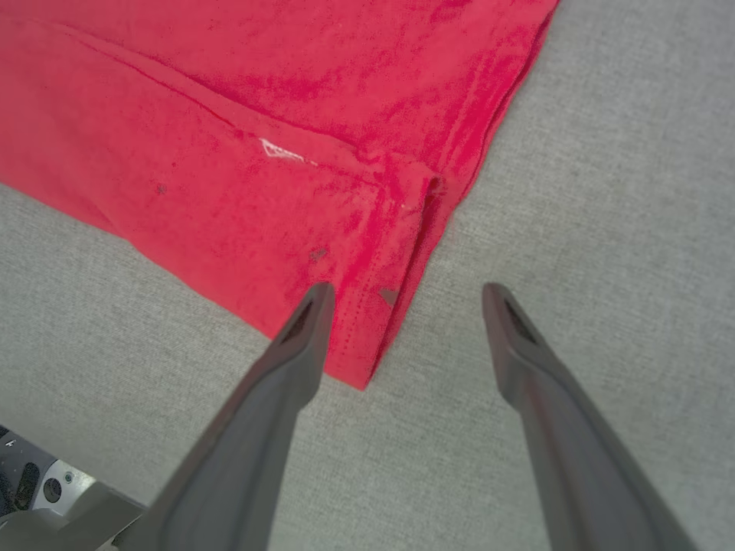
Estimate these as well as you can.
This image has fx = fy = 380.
From where the picture was taken, the surface at (727, 324) is about 14 centimeters away.
The estimated depth of the surface at (16, 184) from the camera is 19 centimeters.
Looking at the surface at (427, 497) and the surface at (540, 367), what sits nearer the lens is the surface at (540, 367).
The estimated depth of the surface at (343, 174) from the camera is 16 centimeters.
